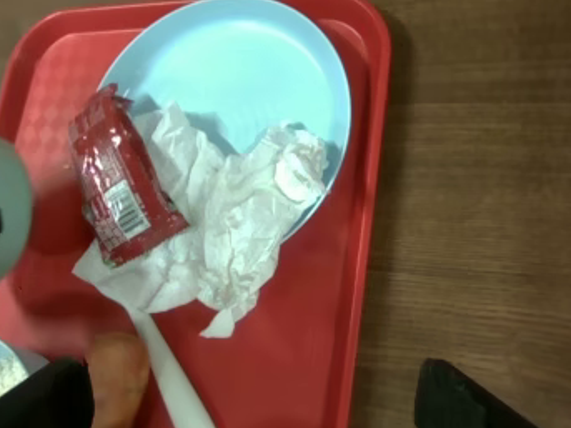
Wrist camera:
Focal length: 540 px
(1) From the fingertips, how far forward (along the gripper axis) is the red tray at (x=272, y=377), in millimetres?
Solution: 159 mm
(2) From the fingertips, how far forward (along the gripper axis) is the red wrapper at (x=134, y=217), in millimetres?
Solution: 210 mm
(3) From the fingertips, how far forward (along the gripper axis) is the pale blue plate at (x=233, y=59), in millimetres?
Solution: 295 mm
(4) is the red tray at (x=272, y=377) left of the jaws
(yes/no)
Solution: No
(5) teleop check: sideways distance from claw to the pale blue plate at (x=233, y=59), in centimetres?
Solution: Left 1.2 cm
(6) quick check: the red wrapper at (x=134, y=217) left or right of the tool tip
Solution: Left
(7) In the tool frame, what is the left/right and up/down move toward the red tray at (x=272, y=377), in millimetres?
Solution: Right 12 mm / down 152 mm
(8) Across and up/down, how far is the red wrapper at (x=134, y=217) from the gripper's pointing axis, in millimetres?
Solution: Left 69 mm / down 78 mm
